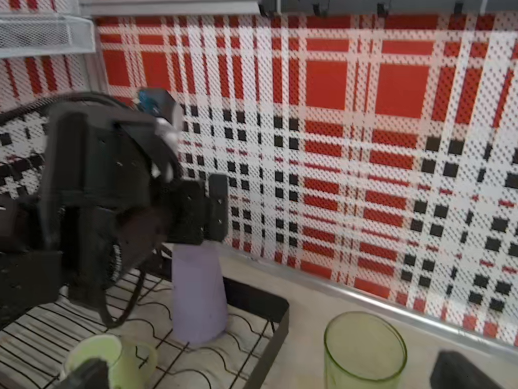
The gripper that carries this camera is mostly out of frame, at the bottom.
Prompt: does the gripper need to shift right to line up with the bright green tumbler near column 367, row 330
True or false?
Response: True.

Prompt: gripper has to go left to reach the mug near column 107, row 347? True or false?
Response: True.

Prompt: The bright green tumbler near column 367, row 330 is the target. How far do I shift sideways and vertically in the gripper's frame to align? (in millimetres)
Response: 110mm right; 213mm down.

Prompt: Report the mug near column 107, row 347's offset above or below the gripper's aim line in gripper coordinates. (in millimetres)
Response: 210mm down.

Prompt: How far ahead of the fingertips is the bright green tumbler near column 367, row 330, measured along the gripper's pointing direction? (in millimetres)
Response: 216mm.

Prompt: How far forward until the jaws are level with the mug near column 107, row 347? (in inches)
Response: 7.5in.

